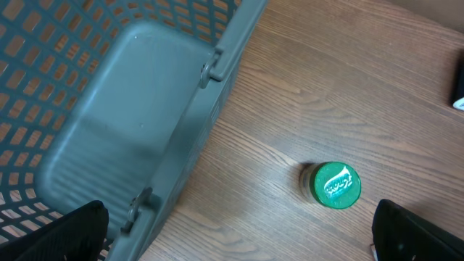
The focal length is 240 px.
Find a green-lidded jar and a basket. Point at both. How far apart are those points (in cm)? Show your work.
Green-lidded jar: at (329, 178), depth ≈ 32.6 cm
Basket: at (119, 66), depth ≈ 44.4 cm
Offset in the image plane ≈ 39.6 cm
Depth offset = 44.4 - 32.6 = 11.8 cm
Distance = √(offset in the image plane² + depth offset²) = √(39.6² + 11.8²) = 41.3 cm
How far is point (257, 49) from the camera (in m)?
0.46
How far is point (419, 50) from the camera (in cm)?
44.9
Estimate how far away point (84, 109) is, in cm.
42.6
